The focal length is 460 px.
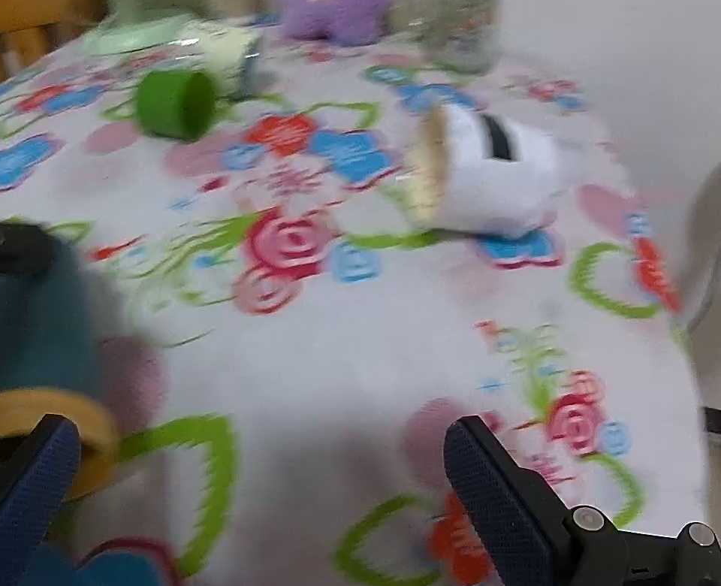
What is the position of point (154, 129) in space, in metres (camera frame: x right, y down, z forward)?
(-0.148, -0.122, 0.302)

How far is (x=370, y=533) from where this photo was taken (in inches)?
5.70

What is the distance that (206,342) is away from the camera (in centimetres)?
19.1

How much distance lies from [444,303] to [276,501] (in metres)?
0.12

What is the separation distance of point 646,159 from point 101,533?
30.20 inches

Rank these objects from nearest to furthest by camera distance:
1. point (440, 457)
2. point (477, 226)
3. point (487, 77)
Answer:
point (440, 457), point (477, 226), point (487, 77)

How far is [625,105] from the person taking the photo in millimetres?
551

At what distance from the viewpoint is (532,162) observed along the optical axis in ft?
0.72

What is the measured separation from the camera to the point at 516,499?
8.5 cm

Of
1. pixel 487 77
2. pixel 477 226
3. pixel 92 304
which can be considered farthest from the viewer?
pixel 487 77

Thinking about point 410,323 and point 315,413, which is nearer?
point 315,413

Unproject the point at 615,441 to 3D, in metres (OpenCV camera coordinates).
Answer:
(0.117, 0.064, 0.177)

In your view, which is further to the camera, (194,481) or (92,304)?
(92,304)

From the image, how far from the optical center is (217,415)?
169mm

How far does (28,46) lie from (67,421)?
2.897 feet

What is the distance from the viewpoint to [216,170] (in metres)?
0.28

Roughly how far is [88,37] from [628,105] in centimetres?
77.0

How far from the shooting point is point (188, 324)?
0.648ft

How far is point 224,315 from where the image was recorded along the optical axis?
0.20 meters

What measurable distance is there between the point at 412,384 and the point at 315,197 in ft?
0.43

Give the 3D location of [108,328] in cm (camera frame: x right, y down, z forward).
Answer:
(-11.5, 1.7, 19.0)

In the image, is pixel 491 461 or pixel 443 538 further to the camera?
pixel 443 538

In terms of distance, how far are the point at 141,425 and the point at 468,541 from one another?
131 mm
